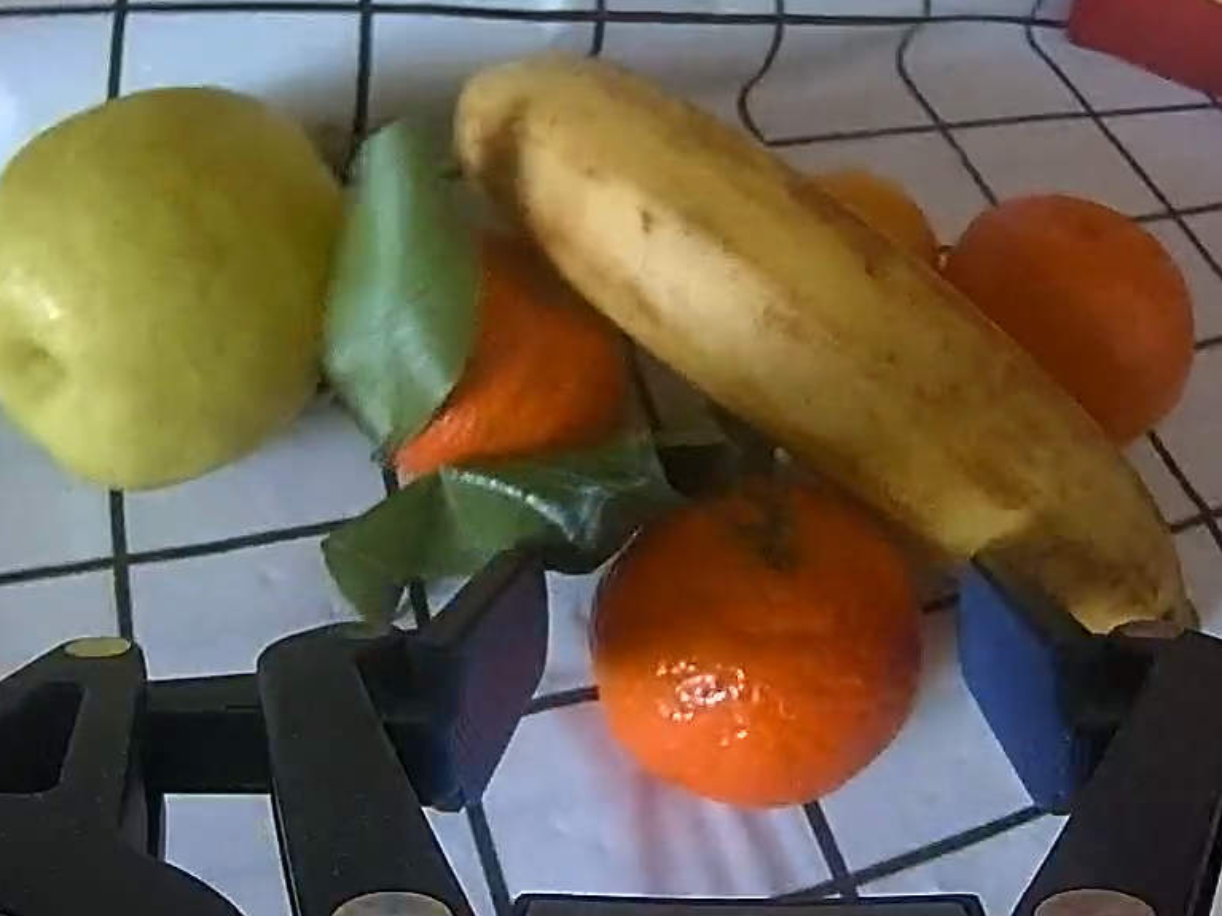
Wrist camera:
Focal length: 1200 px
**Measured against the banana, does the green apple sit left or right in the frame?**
Left.

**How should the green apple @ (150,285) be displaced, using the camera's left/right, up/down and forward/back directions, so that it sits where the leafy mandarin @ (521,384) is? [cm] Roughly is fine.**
5 centimeters right, then 1 centimeter down, then 2 centimeters forward.

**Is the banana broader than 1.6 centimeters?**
Yes.

